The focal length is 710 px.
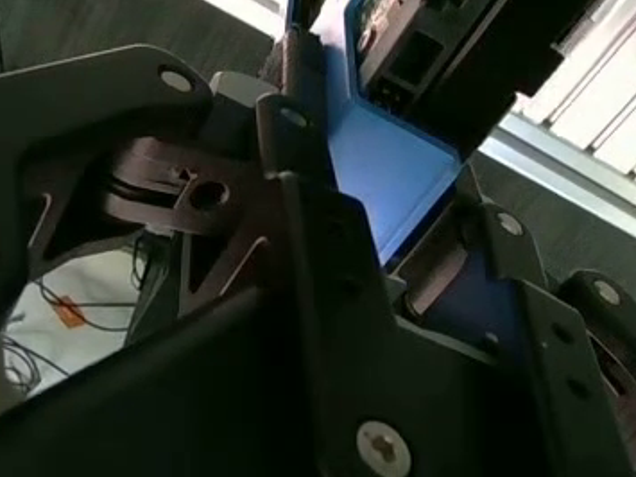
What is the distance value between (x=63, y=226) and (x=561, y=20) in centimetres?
8.5

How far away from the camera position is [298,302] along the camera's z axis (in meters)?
0.079

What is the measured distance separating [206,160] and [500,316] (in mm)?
48

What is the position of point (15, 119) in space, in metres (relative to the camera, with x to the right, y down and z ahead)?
(-0.037, -0.015, 0.085)

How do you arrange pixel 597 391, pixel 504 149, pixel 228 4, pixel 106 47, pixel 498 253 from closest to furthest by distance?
pixel 597 391 → pixel 498 253 → pixel 228 4 → pixel 504 149 → pixel 106 47

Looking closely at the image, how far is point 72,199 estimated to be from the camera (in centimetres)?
9.9

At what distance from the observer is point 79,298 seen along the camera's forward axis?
1.491 m

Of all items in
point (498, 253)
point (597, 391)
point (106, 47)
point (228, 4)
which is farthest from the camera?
point (106, 47)

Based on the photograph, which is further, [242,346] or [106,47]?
[106,47]

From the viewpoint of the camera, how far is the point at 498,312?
0.104 metres

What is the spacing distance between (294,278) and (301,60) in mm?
76

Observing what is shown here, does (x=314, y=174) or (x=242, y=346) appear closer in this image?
(x=242, y=346)

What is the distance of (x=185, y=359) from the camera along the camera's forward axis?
2.88 inches

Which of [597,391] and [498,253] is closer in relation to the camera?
[597,391]

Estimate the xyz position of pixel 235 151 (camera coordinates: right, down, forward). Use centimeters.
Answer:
(-1.3, -1.4, 11.1)

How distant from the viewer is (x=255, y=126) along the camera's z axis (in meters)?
0.114

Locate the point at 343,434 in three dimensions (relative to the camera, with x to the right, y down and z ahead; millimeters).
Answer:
(2, 18, 68)

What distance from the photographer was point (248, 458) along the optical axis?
68 millimetres

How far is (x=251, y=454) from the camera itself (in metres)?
0.068

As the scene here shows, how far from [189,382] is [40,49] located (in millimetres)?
1336

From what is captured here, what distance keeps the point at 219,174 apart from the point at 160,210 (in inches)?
0.41

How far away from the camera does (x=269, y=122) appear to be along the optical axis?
110 millimetres
